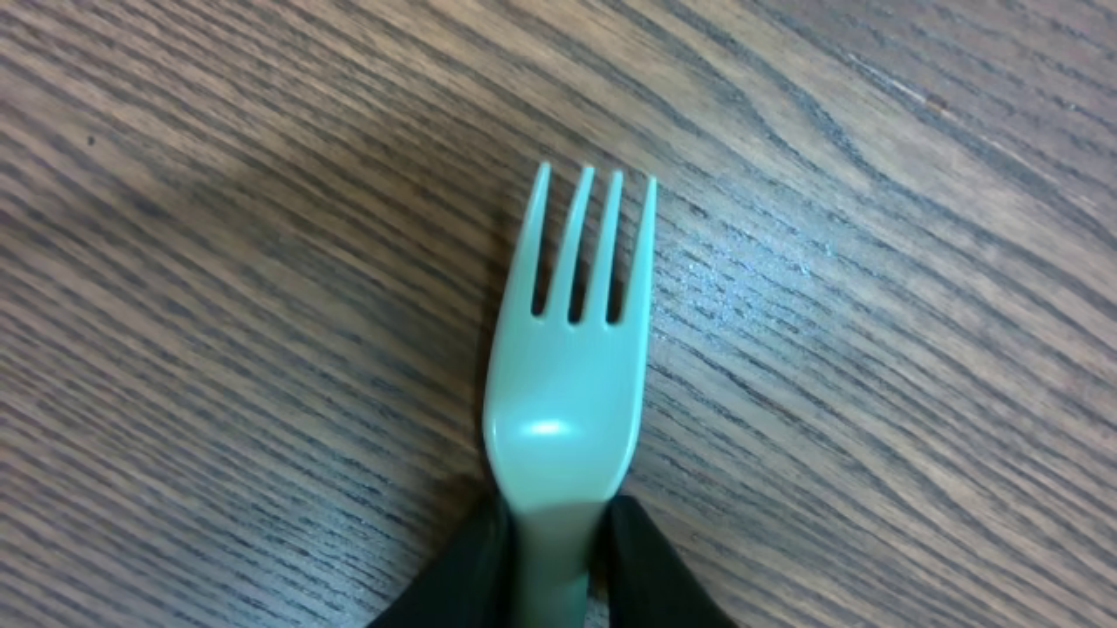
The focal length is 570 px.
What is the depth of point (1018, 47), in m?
0.097
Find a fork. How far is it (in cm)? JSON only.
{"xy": [564, 389], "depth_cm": 9.0}
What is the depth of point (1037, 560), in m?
0.101
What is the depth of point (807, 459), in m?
0.099
